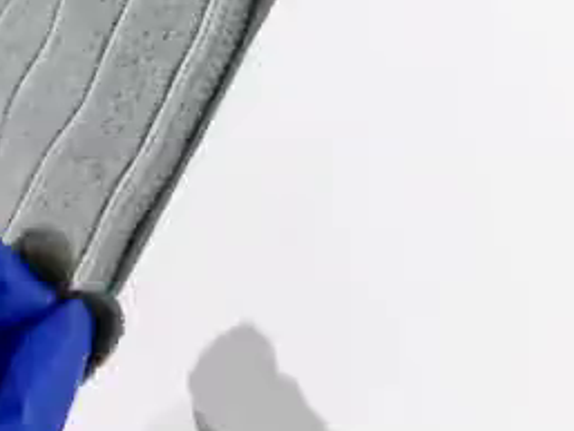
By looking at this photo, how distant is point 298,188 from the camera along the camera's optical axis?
14.7cm

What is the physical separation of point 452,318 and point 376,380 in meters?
0.014

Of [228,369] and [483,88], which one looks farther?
[228,369]

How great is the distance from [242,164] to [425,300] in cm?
4.3

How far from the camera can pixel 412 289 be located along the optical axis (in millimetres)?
129

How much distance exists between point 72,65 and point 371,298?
9.5cm

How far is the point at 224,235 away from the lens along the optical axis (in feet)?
0.519

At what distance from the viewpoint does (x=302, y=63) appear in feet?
0.490

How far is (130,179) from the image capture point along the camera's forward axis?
6.99 inches

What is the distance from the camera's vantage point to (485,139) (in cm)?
12.3

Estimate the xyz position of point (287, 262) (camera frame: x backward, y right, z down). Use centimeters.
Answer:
(-14.7, 0.0, 0.7)

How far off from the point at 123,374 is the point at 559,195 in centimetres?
8.8

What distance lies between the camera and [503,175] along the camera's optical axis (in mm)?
121

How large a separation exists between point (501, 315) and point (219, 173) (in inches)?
2.28

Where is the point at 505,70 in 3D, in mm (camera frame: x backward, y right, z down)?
(-122, 25, -17)

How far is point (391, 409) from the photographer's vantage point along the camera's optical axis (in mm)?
129

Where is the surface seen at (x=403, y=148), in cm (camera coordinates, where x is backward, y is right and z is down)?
(-13.2, 1.5, -0.9)

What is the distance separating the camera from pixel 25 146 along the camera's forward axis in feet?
0.689
